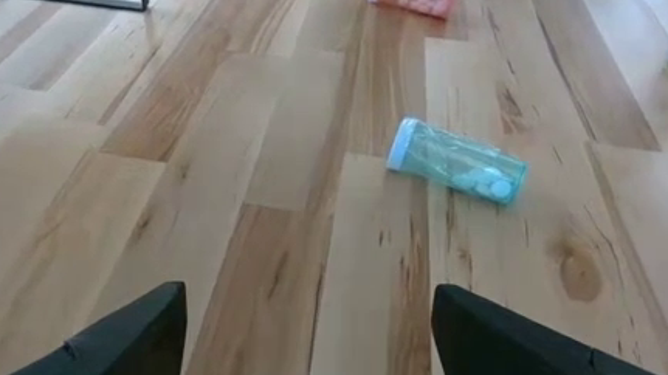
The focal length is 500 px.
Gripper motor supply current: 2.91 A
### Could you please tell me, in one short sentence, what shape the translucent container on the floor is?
It is shaped like a cylinder.

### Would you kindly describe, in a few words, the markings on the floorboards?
Wood grain with dark streaks and knots

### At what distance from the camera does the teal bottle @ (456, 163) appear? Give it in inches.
Maybe 9.9 in.

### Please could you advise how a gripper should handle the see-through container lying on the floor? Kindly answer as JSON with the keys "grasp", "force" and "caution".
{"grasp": "close the jaws across the sides of its body", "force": "gentle", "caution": "it may roll when touched, and there are loose items inside"}

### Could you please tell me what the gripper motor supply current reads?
2.91 A

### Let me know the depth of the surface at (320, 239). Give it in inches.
8.9 in or so.

